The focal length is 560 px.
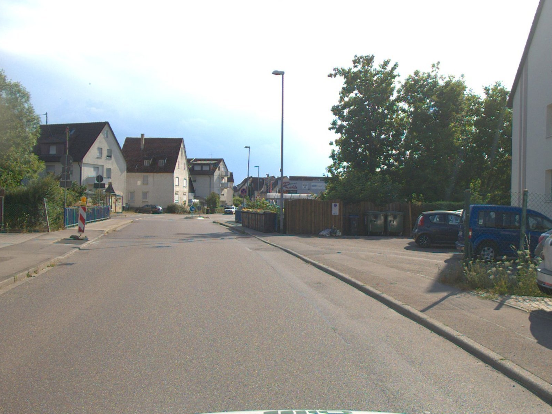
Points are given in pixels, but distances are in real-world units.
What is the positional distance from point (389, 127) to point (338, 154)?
15.5ft

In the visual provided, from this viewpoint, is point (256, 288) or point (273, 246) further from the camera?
point (273, 246)

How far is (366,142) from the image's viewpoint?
40.3m

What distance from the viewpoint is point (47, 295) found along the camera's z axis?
10311 mm

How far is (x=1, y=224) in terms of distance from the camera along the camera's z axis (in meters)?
24.7

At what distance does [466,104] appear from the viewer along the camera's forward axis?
43217 mm

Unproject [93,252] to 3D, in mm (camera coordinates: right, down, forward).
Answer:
(-6153, 1459, 18798)

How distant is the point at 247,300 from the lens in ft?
31.1

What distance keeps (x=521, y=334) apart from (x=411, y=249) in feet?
48.9

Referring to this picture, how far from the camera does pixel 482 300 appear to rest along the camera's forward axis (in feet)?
29.5

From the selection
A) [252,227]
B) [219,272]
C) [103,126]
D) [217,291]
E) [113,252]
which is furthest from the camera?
[103,126]

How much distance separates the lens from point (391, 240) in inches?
1035

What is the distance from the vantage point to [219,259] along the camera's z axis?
53.3 ft

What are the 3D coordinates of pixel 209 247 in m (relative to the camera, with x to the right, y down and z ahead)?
(-2.45, 1.43, 20.52)

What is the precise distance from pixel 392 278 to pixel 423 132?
28610 millimetres

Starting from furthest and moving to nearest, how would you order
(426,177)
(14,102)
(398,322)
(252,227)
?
(14,102)
(426,177)
(252,227)
(398,322)

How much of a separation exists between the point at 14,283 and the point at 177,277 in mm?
3295

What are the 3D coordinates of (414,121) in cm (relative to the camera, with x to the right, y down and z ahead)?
(965, -568, 3860)

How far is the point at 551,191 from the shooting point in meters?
24.3

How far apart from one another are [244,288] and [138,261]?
19.7 ft

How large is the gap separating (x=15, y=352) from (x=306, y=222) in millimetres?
23795

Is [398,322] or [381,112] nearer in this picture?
[398,322]
